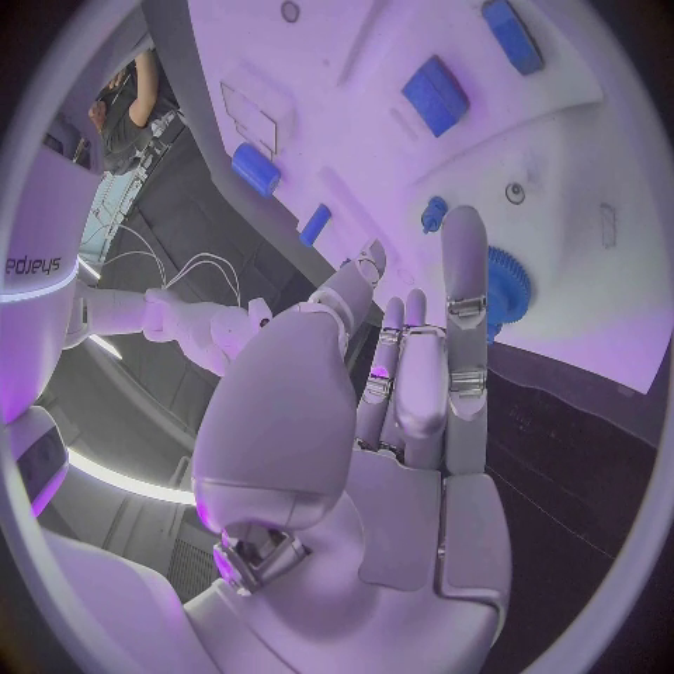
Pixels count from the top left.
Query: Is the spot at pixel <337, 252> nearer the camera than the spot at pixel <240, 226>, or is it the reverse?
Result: spot at pixel <337, 252>
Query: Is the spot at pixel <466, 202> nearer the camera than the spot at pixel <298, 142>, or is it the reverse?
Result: spot at pixel <466, 202>
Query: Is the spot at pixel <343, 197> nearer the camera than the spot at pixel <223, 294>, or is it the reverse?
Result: spot at pixel <343, 197>
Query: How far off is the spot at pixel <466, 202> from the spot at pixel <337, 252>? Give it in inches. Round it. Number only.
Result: 8
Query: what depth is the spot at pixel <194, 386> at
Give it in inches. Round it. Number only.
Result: 39
